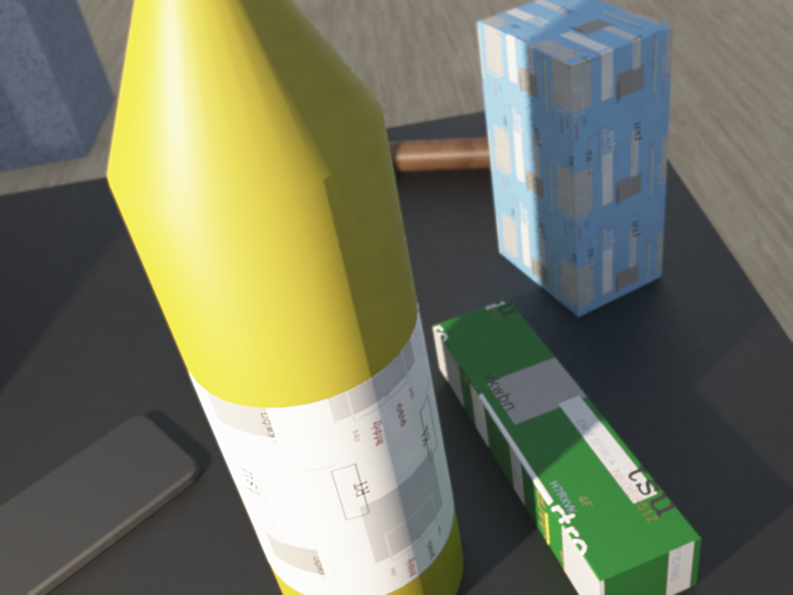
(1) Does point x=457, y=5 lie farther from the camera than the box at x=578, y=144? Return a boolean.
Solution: True
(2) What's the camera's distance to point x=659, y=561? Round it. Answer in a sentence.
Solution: Point x=659, y=561 sits about 35 cm away.
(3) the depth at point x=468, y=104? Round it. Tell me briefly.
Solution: Somewhere near 214 cm.
